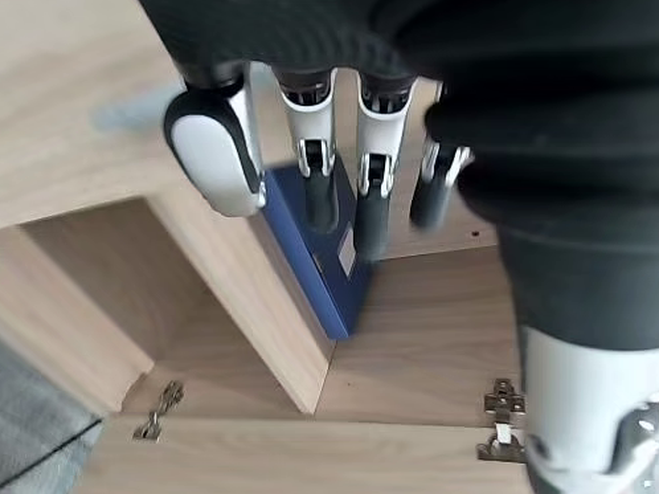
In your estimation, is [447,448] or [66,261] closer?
[447,448]

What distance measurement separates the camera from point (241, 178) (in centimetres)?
11.9

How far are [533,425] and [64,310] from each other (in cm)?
74.1

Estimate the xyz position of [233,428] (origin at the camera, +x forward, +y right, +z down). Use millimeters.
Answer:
(576, -138, 261)

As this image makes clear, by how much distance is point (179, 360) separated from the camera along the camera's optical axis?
71.9 cm

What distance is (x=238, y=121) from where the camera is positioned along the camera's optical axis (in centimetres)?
10.5

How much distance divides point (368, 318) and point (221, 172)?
1.820 feet

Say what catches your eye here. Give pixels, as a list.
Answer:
- blue folder [335,278]

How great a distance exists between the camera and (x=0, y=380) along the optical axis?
24.81 inches

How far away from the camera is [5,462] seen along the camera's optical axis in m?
0.61

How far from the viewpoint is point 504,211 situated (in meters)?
0.06

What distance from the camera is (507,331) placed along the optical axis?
1.762 feet

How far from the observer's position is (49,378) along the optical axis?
646mm

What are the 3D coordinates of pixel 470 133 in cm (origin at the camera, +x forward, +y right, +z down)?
(6.4, 2.2, -1.7)

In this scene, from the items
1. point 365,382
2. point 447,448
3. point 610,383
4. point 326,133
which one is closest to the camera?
point 610,383

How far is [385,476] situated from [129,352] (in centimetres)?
51.4

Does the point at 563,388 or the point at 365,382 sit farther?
the point at 365,382

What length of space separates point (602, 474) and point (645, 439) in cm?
1.1
